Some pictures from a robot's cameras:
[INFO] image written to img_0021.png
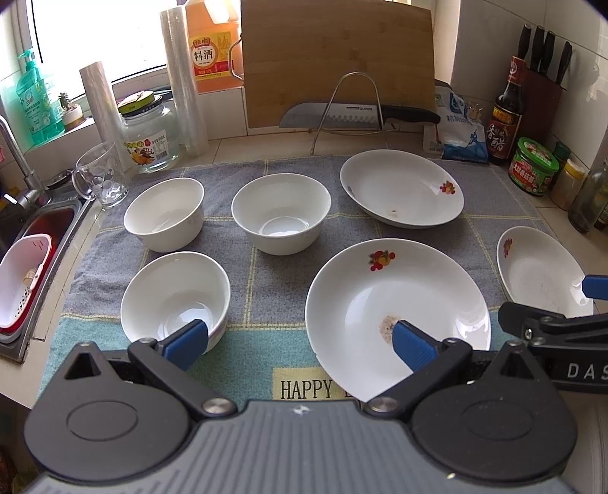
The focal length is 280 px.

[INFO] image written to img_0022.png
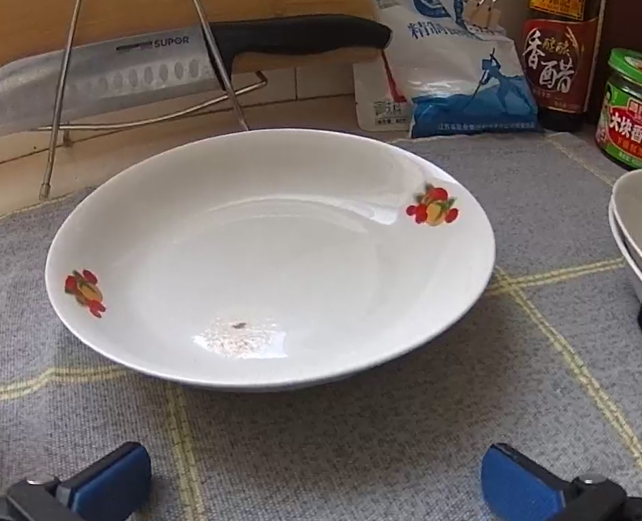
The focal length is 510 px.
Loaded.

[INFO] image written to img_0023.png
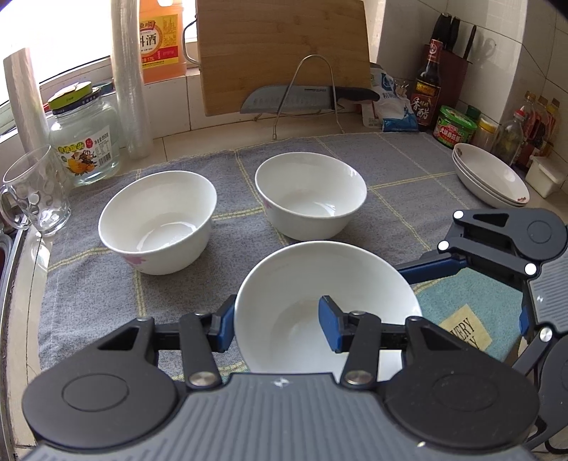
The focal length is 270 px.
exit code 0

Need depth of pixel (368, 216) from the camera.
30.6 centimeters.

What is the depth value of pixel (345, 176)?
28.1 centimeters.

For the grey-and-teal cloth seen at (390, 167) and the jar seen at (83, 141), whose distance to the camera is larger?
The grey-and-teal cloth.

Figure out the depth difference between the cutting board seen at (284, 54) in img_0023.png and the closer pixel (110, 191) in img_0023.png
6.8 centimeters.

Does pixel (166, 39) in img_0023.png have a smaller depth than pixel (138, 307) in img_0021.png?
No.

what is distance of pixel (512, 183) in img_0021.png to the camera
44.3 centimeters.

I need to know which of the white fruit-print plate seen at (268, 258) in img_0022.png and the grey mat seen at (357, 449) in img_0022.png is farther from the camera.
The white fruit-print plate.

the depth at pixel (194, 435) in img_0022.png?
15.8 centimeters.

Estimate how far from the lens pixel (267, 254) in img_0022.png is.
23.6 centimeters.

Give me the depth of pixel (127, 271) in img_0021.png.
32.0 centimeters.

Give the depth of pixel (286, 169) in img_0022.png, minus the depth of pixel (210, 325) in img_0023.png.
16.1 centimeters.

